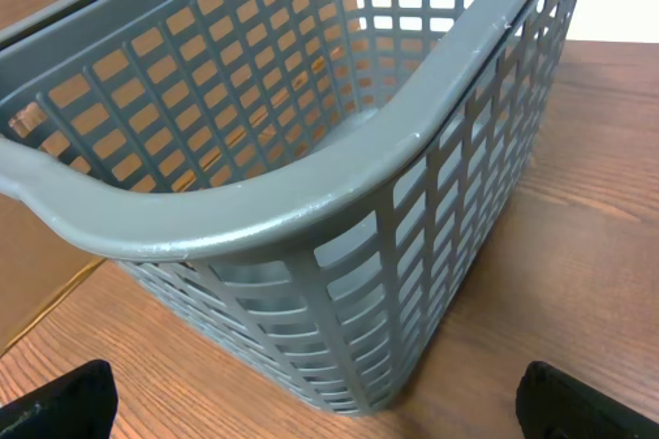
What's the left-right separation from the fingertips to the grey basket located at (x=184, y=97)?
left 11.4 cm
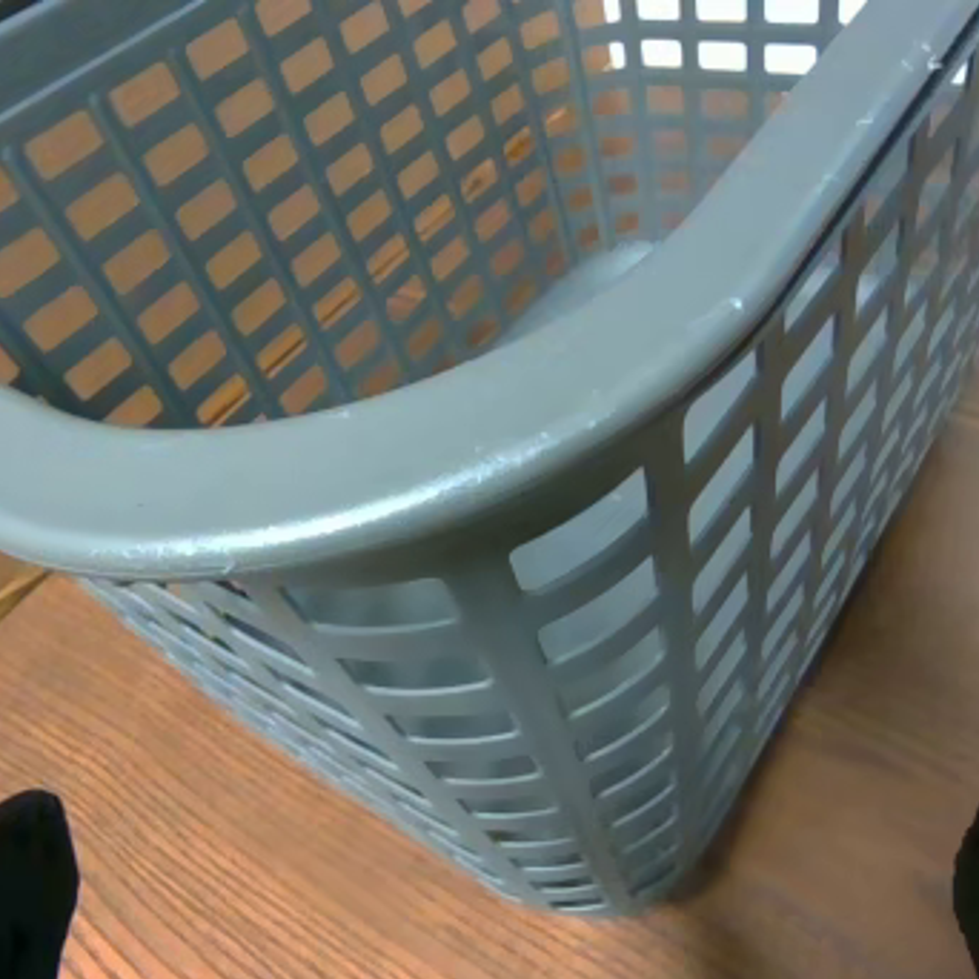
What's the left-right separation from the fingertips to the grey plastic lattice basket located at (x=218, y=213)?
left 11.4 cm
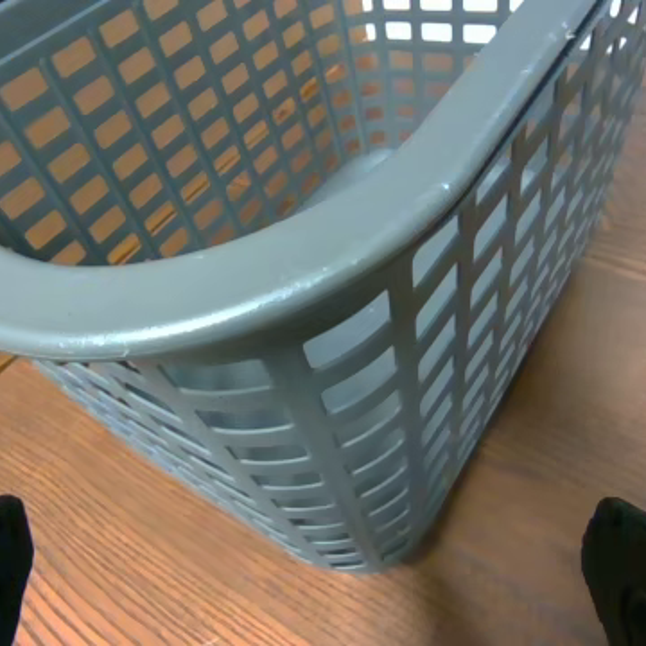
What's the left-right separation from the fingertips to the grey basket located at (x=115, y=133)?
left 11.9 cm
